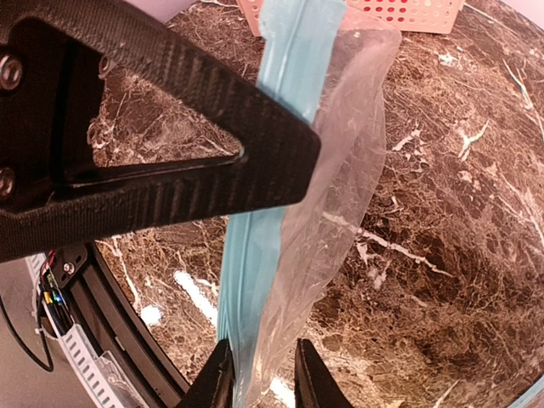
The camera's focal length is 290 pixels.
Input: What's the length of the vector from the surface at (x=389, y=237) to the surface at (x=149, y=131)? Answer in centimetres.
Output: approximately 29.6 centimeters
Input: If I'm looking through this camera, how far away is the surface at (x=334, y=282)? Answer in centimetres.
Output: approximately 23.9 centimeters
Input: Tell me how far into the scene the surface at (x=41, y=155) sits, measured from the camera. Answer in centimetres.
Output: approximately 5.1 centimeters
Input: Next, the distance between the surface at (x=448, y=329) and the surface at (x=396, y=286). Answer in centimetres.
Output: approximately 6.5 centimeters
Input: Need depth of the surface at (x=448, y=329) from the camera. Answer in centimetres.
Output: approximately 20.3 centimeters
